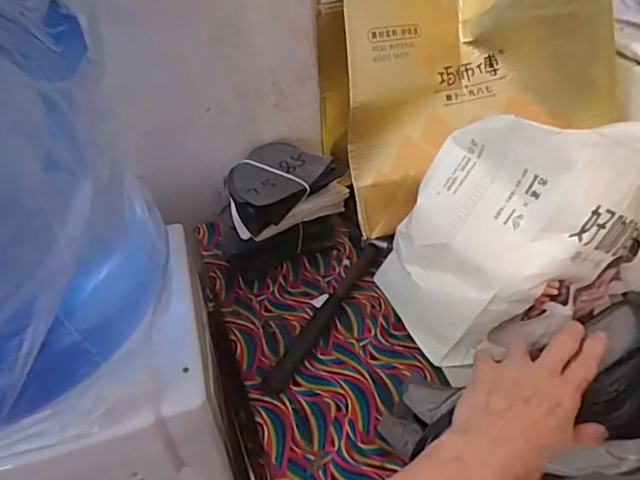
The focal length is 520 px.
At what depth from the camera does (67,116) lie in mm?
283

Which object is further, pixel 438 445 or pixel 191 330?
pixel 191 330

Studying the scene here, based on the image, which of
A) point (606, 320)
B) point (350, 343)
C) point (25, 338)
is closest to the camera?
point (25, 338)

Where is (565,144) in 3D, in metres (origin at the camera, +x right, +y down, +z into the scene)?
(0.185, -0.072, 0.387)

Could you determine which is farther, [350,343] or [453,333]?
[350,343]

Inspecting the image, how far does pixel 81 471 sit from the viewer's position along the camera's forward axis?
400 mm

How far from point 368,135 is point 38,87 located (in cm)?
37.7

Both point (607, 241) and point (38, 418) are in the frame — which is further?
point (607, 241)

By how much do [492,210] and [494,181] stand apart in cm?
2.4

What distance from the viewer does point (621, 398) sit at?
42.9 centimetres

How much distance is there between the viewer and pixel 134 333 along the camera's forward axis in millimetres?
364

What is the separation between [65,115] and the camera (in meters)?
0.280

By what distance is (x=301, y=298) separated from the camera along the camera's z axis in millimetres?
586

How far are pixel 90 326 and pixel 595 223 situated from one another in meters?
0.381

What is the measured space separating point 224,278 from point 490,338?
0.310 meters

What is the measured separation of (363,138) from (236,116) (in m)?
0.166

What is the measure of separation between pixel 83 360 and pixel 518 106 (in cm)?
54.5

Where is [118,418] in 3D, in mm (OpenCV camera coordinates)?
(-143, 127, 366)

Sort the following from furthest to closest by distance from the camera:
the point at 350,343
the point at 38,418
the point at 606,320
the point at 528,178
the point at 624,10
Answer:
the point at 624,10
the point at 350,343
the point at 606,320
the point at 528,178
the point at 38,418

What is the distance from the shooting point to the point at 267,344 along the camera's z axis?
53.7cm

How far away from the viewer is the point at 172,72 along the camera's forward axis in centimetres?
56.9

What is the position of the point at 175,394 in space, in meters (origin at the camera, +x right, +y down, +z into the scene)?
(-0.112, 0.119, 0.398)

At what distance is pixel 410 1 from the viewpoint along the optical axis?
568mm
